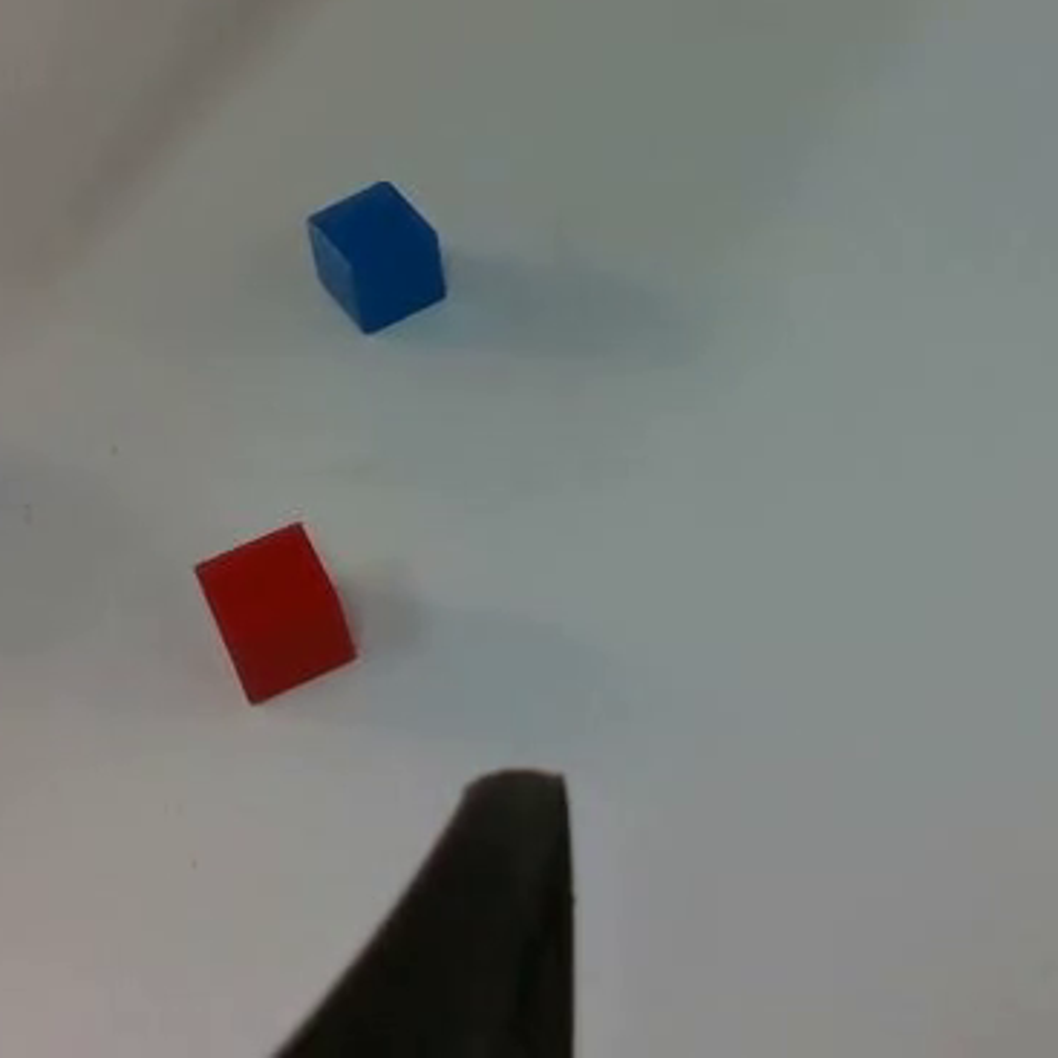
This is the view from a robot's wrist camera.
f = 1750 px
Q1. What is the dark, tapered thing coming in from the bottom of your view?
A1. It looks like one of my gripper's fingers.

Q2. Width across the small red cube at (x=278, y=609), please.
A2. About 0.031m

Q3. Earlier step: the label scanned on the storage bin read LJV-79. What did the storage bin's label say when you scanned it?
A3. The storage bin's label read LJV-79.

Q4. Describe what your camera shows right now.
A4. A red block and a blue block rest on a pale, plain surface, with a dark, tapered gripper finger reaching in from the bottom edge.

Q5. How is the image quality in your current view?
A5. Dim and slightly blurry

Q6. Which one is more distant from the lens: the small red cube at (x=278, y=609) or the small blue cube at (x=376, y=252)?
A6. The small blue cube

